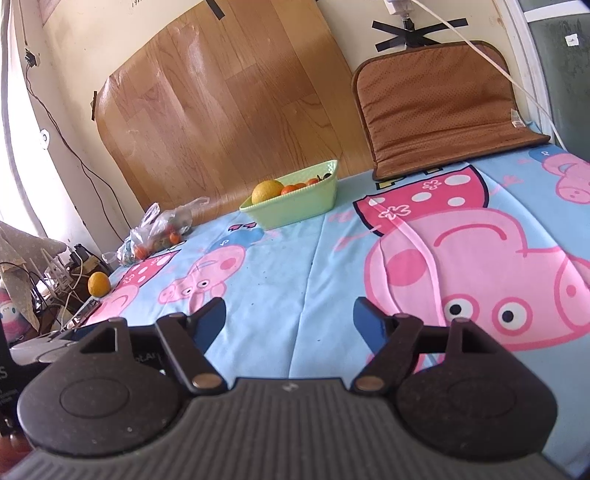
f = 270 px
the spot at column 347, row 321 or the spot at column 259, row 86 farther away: the spot at column 259, row 86
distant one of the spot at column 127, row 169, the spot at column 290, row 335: the spot at column 127, row 169
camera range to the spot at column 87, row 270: 0.576 m
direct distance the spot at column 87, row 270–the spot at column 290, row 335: 0.654 m
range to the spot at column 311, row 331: 0.185 m
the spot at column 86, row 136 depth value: 0.588 m
